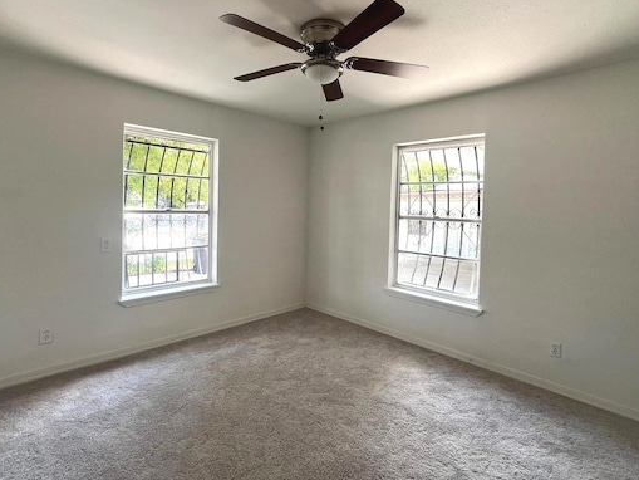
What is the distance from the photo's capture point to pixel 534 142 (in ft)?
9.40

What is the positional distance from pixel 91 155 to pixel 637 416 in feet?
14.7

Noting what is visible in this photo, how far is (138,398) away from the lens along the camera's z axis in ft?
8.25

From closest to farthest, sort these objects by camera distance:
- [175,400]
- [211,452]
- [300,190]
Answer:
[211,452] → [175,400] → [300,190]

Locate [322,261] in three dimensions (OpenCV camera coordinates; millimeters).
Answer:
(27, 272, 4642)

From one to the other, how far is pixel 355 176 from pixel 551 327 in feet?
7.86

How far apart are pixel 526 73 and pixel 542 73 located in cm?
12

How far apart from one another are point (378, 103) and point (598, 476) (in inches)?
125

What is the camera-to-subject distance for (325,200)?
452 centimetres

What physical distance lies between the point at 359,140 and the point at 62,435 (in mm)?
3658

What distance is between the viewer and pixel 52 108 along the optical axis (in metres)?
2.60

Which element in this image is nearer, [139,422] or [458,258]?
[139,422]

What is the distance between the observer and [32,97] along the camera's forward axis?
250cm

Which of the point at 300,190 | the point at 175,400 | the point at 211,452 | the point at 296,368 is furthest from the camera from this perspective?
the point at 300,190

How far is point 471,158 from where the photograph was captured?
3.38 metres

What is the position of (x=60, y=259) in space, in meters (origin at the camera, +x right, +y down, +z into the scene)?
(-2.08, 0.15, 2.77)

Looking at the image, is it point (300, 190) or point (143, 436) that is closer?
point (143, 436)

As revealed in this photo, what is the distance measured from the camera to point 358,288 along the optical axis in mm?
4248

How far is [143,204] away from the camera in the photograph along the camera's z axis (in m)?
3.31

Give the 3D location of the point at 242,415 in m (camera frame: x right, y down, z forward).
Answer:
(-0.51, 1.15, 2.38)

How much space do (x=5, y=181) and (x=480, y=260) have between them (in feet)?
12.7

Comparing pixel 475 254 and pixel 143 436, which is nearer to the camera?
pixel 143 436

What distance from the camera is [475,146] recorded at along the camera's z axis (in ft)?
11.0
